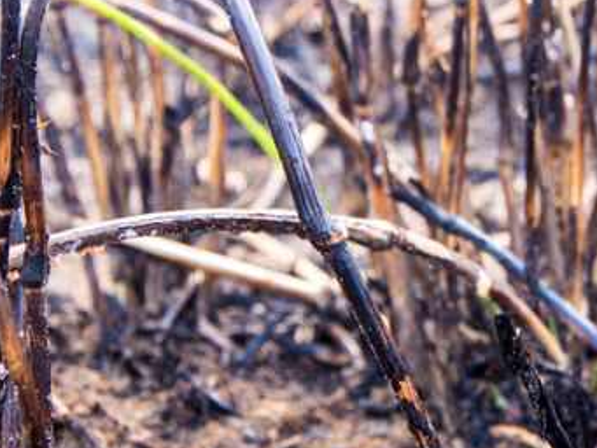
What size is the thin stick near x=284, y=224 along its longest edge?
17.9 centimeters
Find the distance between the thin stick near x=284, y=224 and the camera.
49.8 centimeters
